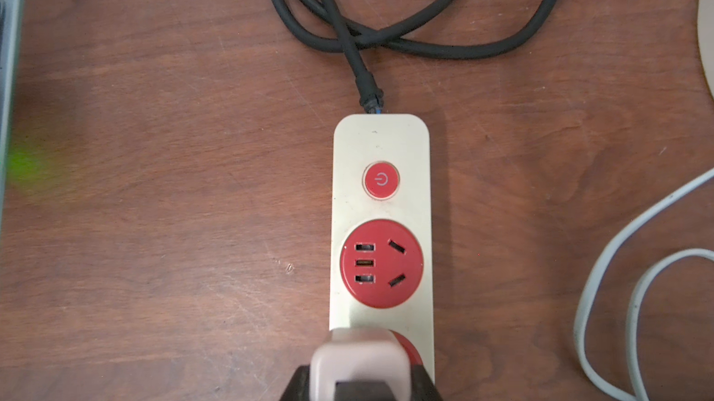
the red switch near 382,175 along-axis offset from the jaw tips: 7.4 cm
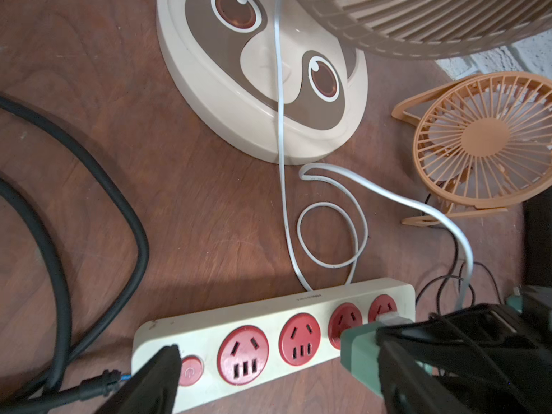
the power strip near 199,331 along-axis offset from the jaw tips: 3.6 cm
